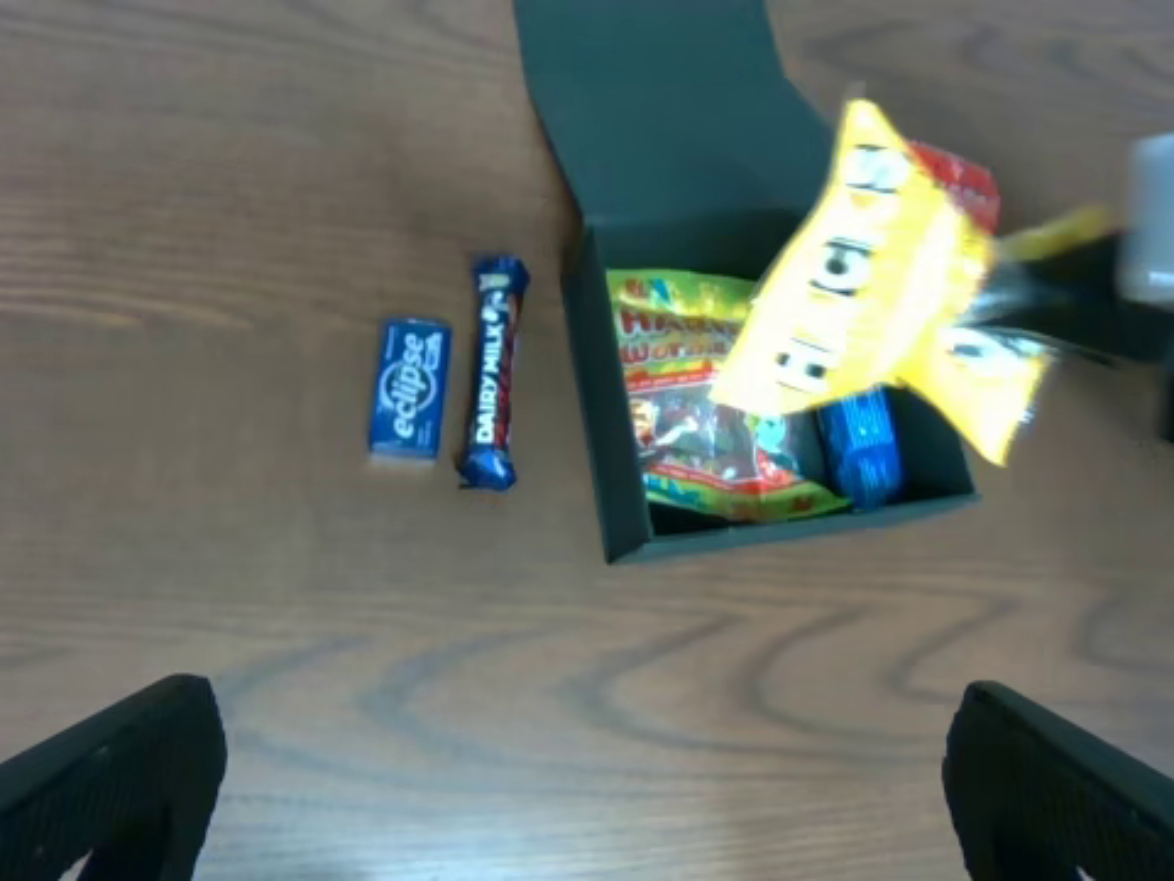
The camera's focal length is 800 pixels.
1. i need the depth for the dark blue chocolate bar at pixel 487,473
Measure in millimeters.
448 mm
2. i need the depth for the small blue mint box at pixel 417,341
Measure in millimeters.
463 mm
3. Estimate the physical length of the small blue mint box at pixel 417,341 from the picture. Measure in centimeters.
8.1 cm
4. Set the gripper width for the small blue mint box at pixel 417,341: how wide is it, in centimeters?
3.7 cm
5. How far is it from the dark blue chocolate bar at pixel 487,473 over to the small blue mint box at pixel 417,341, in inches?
3.5 in
